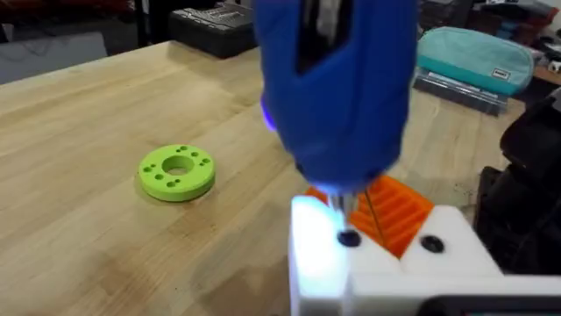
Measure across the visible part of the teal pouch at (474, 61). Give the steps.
Actual size ≈ 10.9 cm
Opposite edges: (468, 83), (483, 33)
Size in the image = √((483 - 468)² + (83 - 33)²) = 52 px
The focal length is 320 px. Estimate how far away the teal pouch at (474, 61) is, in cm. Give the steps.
Depth = focal length × actual size / size in the image = 320 × 10.9 / 52 = 67.1 cm
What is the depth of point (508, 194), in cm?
37.8
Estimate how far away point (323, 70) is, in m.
0.082
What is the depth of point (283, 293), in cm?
30.1
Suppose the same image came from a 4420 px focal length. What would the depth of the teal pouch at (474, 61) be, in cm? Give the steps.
Depth = focal length × actual size / size in the image = 4420 × 10.9 / 52 = 926.5 cm
